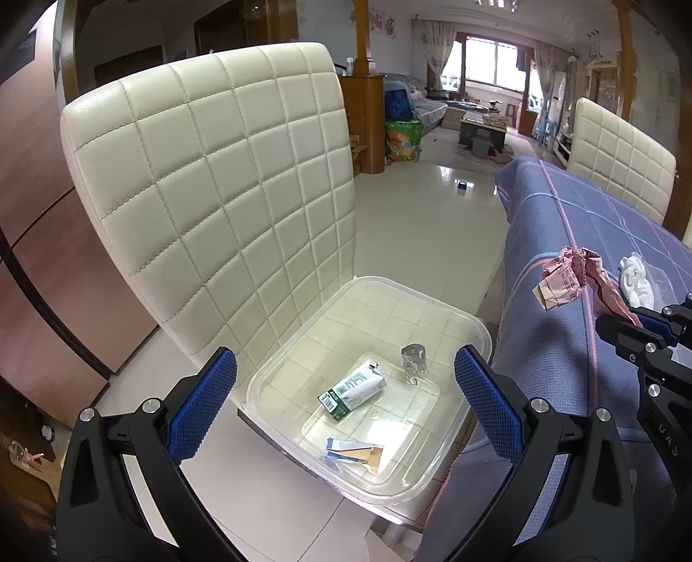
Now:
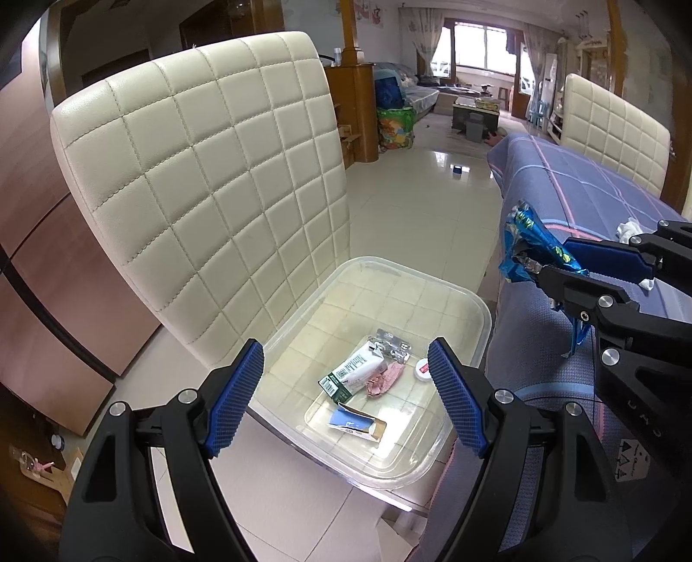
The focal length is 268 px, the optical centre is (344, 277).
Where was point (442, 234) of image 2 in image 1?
[444, 250]
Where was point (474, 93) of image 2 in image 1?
[482, 109]
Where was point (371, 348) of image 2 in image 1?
[371, 366]
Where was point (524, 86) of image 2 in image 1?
[532, 104]
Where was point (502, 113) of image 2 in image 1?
[509, 129]
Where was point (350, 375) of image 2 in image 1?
[350, 392]
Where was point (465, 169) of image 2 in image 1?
[470, 185]
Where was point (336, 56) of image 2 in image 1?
[348, 65]
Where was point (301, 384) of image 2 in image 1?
[300, 397]
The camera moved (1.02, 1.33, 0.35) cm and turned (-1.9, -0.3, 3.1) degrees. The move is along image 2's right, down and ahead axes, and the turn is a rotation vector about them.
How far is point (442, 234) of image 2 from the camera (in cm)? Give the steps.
In image 1: (444, 250)
Lens distortion: small
With the camera's turn undone = (444, 250) rotated by (1.9, 0.3, -3.1) degrees = (444, 235)
Disparity in x = 444 - 442 = 2 px, too small to triangulate
Depth ≈ 140.4 cm
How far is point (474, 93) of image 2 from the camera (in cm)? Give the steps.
In image 1: (482, 109)
Lens distortion: too large to triangulate
Depth ≈ 324.3 cm
